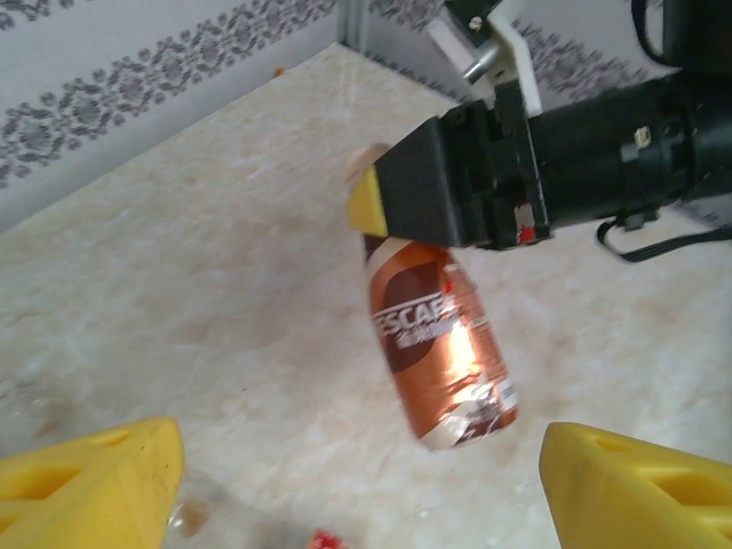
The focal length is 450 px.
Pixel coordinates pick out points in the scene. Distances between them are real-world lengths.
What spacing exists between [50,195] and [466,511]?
54.5cm

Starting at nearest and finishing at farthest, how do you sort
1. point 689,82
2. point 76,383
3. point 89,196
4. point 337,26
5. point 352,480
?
point 689,82 → point 352,480 → point 76,383 → point 89,196 → point 337,26

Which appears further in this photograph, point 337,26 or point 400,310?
point 337,26

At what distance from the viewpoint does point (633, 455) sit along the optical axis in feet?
0.24

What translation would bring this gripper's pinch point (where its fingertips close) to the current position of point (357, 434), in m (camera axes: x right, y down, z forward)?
(-0.002, 0.098, 0.289)

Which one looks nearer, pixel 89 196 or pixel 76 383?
pixel 76 383

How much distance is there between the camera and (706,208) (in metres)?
0.60

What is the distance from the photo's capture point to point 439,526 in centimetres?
34.6

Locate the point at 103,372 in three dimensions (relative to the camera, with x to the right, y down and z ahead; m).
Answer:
(-0.228, 0.084, 0.399)

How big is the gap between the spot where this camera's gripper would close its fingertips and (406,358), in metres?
0.13

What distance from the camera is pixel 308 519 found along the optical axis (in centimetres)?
34.3

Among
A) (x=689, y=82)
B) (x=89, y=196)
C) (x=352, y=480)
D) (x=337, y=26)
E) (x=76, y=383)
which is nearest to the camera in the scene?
(x=689, y=82)

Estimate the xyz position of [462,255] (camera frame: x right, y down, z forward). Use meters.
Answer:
(0.116, -0.025, 0.501)

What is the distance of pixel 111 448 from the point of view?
2.98 inches

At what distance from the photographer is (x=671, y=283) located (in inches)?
19.63

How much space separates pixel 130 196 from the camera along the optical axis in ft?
1.71

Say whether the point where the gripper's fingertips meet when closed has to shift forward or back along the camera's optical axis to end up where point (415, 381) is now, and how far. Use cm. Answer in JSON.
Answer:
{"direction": "forward", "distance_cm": 12.8}

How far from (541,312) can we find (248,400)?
303 mm

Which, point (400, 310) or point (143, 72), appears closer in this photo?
point (400, 310)

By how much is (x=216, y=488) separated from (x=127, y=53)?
467 millimetres

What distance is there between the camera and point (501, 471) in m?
0.37

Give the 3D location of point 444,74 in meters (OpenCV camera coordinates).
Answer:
(0.139, -0.330, 0.726)

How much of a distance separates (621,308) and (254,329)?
1.254 feet

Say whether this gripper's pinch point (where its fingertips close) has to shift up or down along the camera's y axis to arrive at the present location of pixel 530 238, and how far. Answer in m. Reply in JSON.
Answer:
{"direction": "up", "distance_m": 0.051}

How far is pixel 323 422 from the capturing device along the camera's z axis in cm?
38.6

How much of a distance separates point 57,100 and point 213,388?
34.7 cm

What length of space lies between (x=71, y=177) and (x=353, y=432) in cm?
43.7
